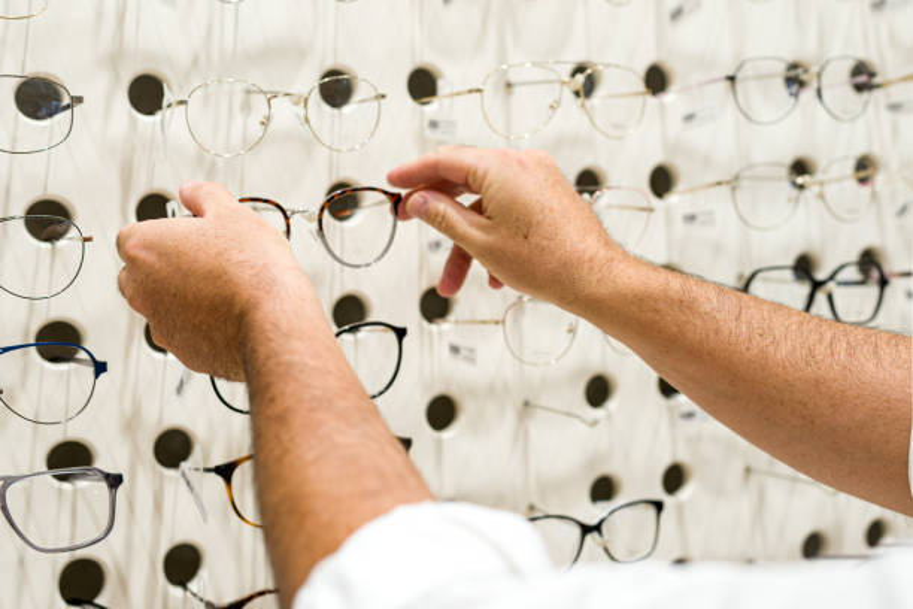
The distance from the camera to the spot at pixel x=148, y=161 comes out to 561 mm.
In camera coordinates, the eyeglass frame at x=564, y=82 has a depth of 651 mm.
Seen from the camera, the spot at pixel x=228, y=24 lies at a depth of 577 mm.
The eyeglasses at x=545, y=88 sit 655 mm from the camera.
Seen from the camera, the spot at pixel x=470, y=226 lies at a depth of 528 mm.
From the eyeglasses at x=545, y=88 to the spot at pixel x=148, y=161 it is 285 mm.
